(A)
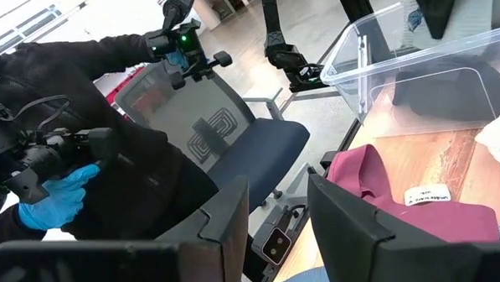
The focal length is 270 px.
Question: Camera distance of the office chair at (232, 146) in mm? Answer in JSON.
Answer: {"value_mm": 1512}

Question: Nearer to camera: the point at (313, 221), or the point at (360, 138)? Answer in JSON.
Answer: {"value": "point at (313, 221)"}

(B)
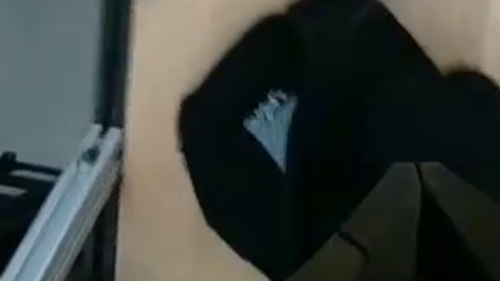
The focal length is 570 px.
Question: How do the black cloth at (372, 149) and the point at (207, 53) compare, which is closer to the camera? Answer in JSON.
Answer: {"value": "black cloth at (372, 149)"}

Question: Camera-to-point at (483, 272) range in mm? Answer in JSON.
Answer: {"value_mm": 62}

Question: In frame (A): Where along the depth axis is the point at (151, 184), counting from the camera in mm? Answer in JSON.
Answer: {"value_mm": 723}

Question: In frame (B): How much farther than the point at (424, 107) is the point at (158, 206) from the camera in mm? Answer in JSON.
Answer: {"value_mm": 119}

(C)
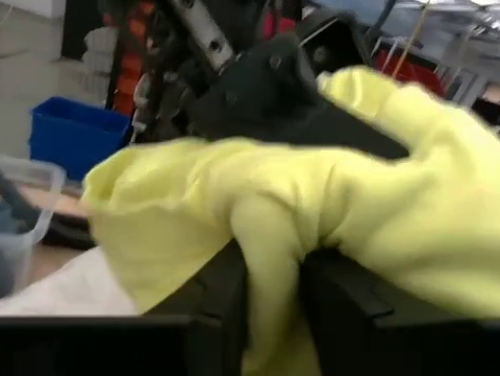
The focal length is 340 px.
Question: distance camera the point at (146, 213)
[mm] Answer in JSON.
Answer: {"value_mm": 111}

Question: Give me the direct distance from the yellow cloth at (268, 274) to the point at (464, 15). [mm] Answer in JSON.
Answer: {"value_mm": 6156}

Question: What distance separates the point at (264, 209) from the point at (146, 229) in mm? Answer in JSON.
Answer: {"value_mm": 48}

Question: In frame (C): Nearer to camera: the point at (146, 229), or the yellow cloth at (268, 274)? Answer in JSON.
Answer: {"value": "yellow cloth at (268, 274)"}

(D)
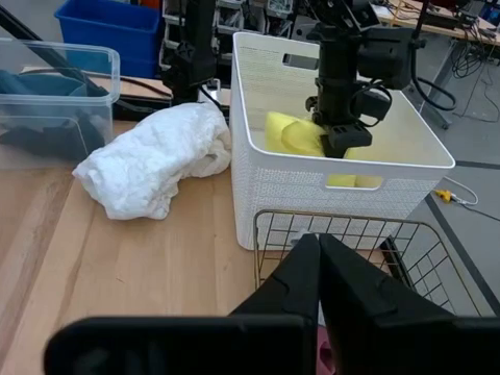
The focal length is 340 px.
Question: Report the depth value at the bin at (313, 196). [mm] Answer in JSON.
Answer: {"value_mm": 454}

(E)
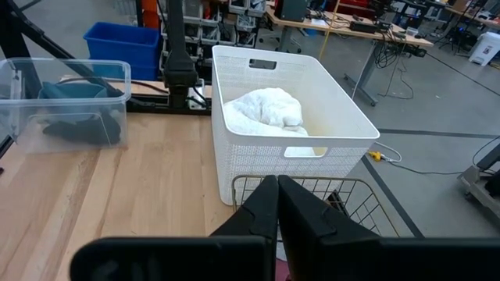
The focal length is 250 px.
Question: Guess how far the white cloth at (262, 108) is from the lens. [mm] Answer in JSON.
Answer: {"value_mm": 612}

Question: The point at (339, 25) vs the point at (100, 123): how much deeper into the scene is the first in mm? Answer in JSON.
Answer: {"value_mm": 1851}

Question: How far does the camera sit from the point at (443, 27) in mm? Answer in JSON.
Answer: {"value_mm": 6189}

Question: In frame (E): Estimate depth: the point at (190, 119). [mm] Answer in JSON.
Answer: {"value_mm": 767}

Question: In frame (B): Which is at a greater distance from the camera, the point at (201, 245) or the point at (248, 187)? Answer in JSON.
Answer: {"value": "point at (201, 245)"}

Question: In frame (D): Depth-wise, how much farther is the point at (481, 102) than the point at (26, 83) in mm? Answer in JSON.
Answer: {"value_mm": 3000}

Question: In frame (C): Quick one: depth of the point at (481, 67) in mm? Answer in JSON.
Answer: {"value_mm": 5068}

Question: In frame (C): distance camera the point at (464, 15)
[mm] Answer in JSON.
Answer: {"value_mm": 4842}

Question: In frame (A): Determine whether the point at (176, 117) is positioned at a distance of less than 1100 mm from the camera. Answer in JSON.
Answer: {"value": false}

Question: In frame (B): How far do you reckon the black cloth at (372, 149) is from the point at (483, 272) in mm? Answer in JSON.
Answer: {"value_mm": 161}

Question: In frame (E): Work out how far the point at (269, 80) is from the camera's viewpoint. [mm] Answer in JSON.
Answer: {"value_mm": 752}

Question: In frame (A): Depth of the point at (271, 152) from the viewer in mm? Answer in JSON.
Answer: {"value_mm": 1214}

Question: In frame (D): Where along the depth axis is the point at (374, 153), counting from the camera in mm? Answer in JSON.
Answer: {"value_mm": 638}

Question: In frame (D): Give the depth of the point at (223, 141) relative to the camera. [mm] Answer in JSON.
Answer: {"value_mm": 654}

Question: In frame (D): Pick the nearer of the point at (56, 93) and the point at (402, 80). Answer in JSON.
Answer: {"value": "point at (402, 80)"}

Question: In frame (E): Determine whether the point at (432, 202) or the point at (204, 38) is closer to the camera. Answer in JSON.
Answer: {"value": "point at (432, 202)"}

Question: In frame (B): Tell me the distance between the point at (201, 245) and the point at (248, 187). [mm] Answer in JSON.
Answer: {"value_mm": 68}

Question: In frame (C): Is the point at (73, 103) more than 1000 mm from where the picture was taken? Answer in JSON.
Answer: {"value": true}

